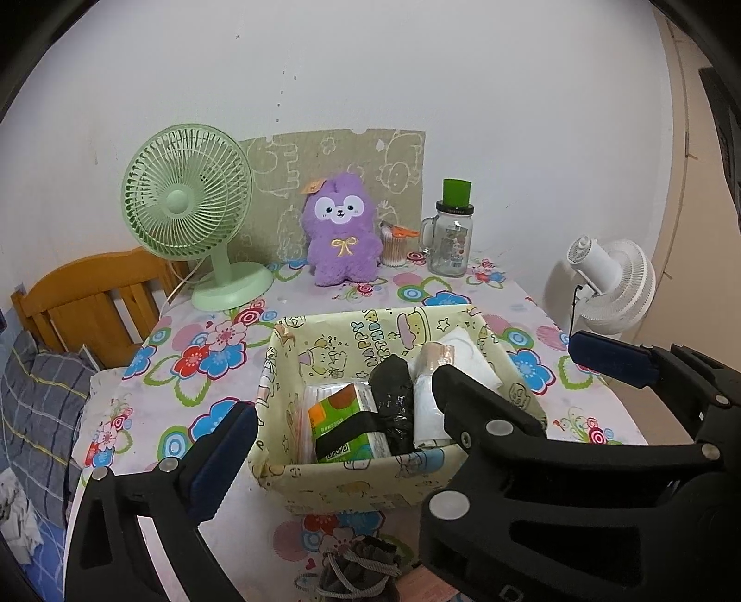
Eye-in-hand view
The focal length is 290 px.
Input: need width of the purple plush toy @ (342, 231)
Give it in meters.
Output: 0.13m
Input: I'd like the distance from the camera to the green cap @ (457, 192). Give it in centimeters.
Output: 45cm
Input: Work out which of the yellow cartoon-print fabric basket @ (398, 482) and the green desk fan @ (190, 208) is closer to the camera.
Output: The yellow cartoon-print fabric basket
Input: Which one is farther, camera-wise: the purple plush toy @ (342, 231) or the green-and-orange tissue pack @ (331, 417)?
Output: The purple plush toy
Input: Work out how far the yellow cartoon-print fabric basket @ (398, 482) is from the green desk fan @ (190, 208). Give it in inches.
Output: 16in
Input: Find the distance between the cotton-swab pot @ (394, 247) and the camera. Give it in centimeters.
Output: 55cm
